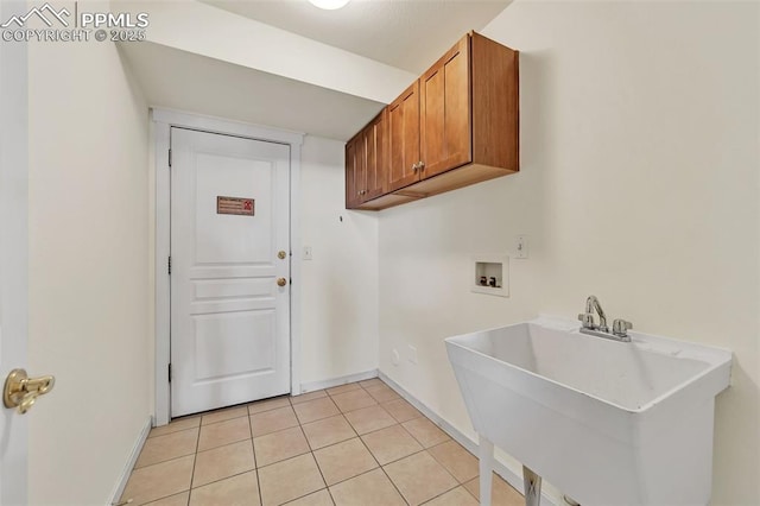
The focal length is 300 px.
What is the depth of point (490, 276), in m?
1.682
